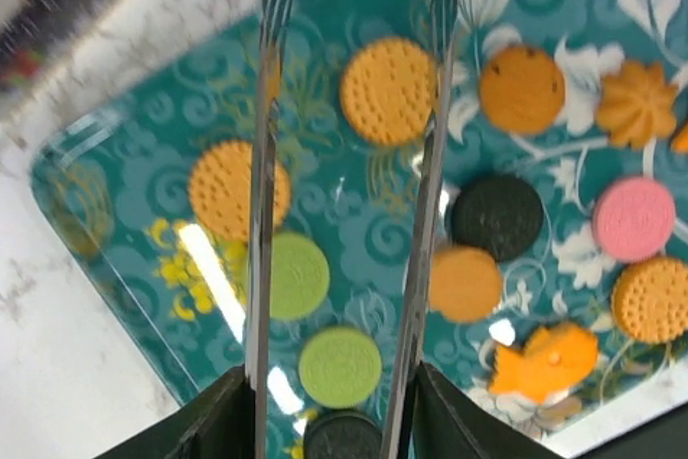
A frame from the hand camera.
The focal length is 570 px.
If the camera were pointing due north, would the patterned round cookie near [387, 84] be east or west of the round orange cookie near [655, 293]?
west
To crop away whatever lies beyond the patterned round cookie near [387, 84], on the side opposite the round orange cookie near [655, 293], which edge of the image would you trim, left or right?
left
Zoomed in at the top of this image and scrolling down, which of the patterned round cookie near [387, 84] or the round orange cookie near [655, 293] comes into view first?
the patterned round cookie
